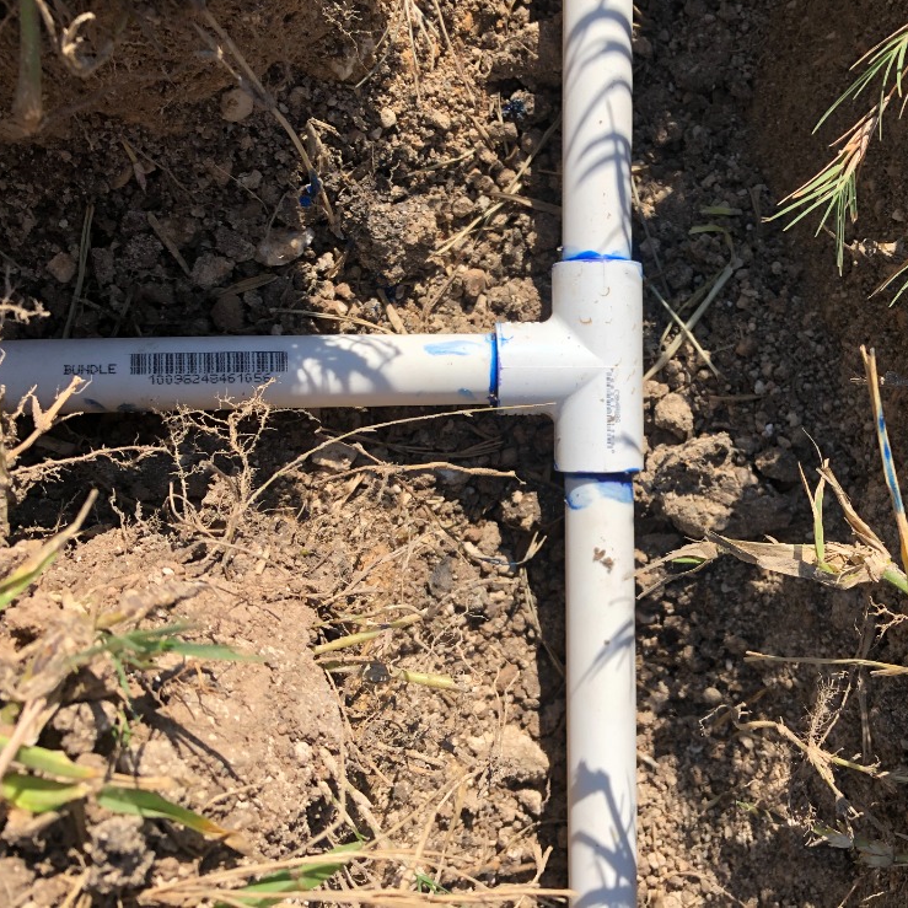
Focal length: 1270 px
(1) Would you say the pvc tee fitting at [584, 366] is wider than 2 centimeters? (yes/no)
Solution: yes
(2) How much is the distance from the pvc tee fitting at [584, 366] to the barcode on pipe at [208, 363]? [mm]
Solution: 123 millimeters
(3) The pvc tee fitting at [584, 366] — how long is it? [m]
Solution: 0.071 meters
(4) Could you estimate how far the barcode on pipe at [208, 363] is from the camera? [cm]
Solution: 41.3 centimeters
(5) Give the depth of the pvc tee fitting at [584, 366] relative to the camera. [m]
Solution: 0.424 meters
